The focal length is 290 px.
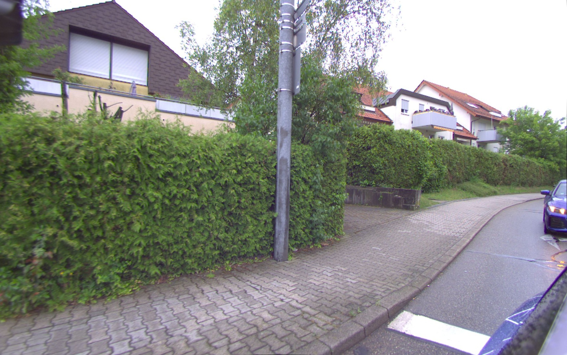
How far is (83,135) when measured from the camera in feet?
10.6

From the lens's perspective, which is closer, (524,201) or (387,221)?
(387,221)

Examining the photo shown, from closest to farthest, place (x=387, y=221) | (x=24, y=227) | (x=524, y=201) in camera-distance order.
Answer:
1. (x=24, y=227)
2. (x=387, y=221)
3. (x=524, y=201)

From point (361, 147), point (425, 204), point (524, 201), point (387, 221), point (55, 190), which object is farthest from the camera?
point (524, 201)

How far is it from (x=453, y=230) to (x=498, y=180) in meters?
21.6

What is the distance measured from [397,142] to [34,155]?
12489 mm

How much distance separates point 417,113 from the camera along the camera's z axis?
93.5 feet

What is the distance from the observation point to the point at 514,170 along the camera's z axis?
26.0 m

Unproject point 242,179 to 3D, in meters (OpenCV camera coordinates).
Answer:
(-0.57, 0.07, 4.41)

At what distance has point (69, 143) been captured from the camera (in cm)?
314

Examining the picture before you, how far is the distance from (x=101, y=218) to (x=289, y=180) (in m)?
2.90

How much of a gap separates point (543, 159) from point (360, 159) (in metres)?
30.1

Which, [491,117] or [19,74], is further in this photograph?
[491,117]

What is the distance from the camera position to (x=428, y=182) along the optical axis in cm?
1749

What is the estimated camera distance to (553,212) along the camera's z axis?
756 cm

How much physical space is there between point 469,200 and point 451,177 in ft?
10.9

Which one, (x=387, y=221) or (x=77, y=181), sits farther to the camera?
(x=387, y=221)

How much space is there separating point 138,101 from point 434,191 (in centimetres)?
1666

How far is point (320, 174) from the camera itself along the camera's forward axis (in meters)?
5.76

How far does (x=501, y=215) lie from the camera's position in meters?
10.9

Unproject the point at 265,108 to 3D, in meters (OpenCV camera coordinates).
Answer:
(-0.32, -1.38, 6.41)

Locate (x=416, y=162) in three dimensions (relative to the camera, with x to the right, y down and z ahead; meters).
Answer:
(6.37, -0.50, 13.65)

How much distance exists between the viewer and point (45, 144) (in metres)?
3.02
